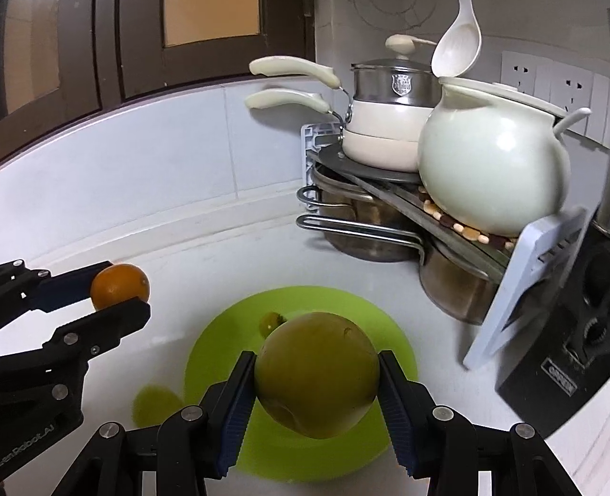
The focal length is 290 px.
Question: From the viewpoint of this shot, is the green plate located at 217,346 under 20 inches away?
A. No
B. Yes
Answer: B. Yes

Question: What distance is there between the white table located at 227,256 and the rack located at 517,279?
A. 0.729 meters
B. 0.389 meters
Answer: B. 0.389 meters

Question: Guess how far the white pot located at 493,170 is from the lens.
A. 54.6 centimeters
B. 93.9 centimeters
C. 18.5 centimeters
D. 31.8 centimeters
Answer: C. 18.5 centimeters

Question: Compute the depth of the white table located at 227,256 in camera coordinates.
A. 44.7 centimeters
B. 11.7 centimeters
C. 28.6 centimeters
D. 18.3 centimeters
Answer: A. 44.7 centimeters

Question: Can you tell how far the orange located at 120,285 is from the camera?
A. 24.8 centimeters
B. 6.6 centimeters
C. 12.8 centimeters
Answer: C. 12.8 centimeters

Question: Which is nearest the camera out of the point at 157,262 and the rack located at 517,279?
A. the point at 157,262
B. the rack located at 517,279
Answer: B. the rack located at 517,279

